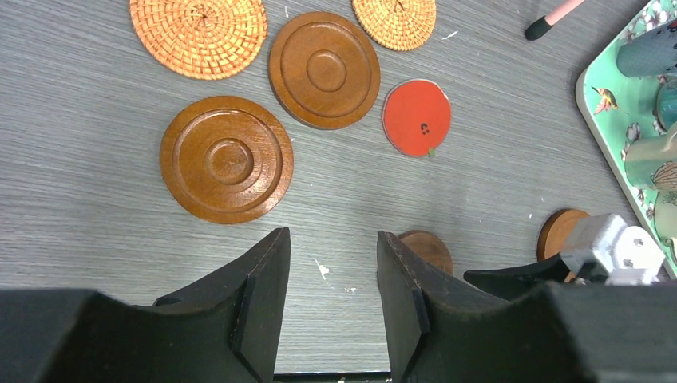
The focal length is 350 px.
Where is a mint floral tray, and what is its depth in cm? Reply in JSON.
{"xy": [623, 124], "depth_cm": 48.9}
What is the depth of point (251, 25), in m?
0.301
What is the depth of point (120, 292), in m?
0.272
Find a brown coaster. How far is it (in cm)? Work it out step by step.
Position in the image: (227, 157)
Opposite edges: (160, 159), (292, 159)
Size in pixels = 292 − 160 = 132 px
Physical size ≈ 10.8 cm
Depth = focal length × physical size / size in pixels = 350 × 10.8 / 132 = 28.6 cm
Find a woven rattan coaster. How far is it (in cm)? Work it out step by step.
Position in the image: (203, 35)
Opposite edges: (140, 39), (263, 39)
Size in pixels = 263 − 140 = 123 px
Physical size ≈ 9.8 cm
Depth = focal length × physical size / size in pixels = 350 × 9.8 / 123 = 27.9 cm
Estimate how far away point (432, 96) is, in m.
0.373
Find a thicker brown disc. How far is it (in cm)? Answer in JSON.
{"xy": [424, 242], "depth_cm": 36.7}
